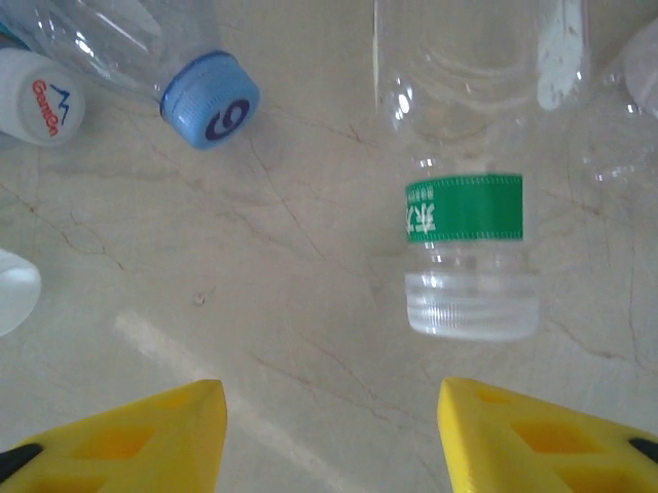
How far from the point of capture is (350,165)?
0.164m

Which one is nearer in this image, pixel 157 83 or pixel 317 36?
pixel 157 83

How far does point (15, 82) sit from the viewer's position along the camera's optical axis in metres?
0.136

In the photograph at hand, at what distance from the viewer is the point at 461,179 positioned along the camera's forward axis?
0.113 meters

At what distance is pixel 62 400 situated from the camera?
173 millimetres

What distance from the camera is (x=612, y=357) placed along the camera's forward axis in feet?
0.492

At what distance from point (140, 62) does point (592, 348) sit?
19.2 centimetres

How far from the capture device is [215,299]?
16.8 cm

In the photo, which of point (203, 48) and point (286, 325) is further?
point (286, 325)

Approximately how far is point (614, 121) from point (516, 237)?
0.086m

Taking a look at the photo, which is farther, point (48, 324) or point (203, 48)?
point (48, 324)

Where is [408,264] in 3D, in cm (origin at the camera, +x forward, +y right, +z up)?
(16.0, 3.3, -0.7)

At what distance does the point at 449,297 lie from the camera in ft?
0.393

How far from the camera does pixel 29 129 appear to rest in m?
0.144

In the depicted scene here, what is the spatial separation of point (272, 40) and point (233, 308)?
114mm

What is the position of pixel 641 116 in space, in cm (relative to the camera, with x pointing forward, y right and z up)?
(15.3, 12.1, 5.0)
